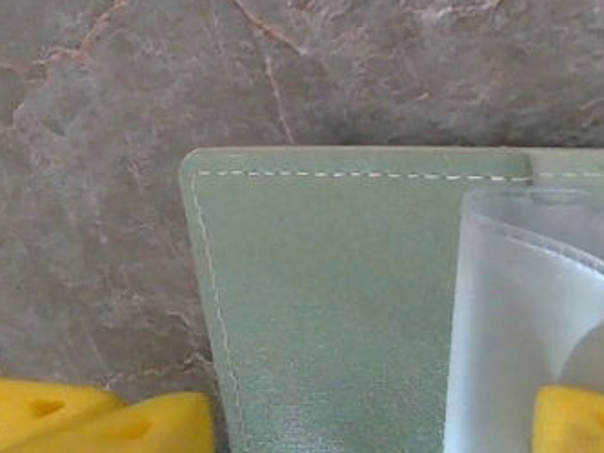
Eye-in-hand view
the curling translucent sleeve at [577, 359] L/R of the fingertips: right
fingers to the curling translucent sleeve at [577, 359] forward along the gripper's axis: 0.6 cm
